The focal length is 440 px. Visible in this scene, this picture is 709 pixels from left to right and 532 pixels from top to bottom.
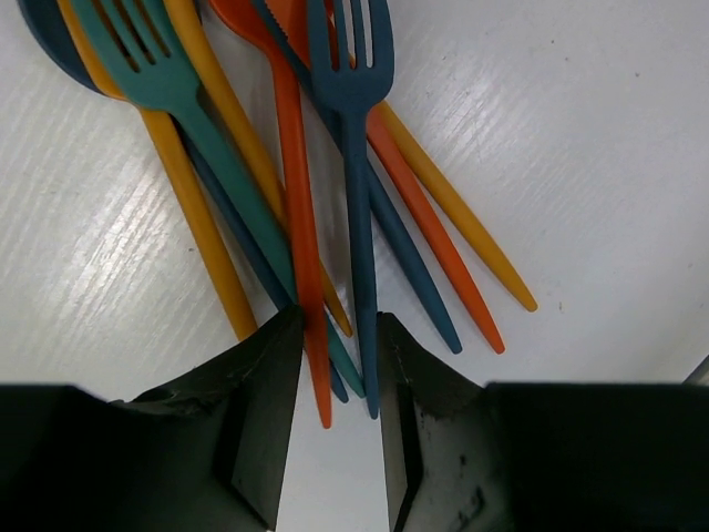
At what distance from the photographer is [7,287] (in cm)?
13.8

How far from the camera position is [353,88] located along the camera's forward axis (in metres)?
0.12

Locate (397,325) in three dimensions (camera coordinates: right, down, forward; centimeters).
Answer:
(1.2, 1.6, 12.4)

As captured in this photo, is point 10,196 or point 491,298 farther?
point 491,298

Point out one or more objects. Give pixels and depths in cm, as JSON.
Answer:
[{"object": "teal fork", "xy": [166, 78], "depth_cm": 11.8}, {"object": "dark blue fork", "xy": [352, 166], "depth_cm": 13.7}, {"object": "orange utensil", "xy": [290, 166], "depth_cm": 13.5}]

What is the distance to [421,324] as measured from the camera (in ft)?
0.60

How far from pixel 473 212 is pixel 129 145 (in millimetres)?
123

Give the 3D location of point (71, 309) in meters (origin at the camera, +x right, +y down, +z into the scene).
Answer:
(-0.096, 0.013, 0.145)

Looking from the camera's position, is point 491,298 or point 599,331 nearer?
point 491,298

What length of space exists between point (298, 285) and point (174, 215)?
0.154ft

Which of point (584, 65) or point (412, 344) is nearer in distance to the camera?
point (412, 344)

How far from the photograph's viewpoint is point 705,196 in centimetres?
19.9

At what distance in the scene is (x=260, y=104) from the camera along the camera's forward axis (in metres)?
0.14

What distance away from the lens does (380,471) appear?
8.23 inches

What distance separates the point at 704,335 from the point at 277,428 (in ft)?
0.80

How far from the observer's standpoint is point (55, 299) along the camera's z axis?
143mm

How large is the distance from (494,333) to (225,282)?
4.57 inches

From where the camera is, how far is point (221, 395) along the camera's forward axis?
7.4cm
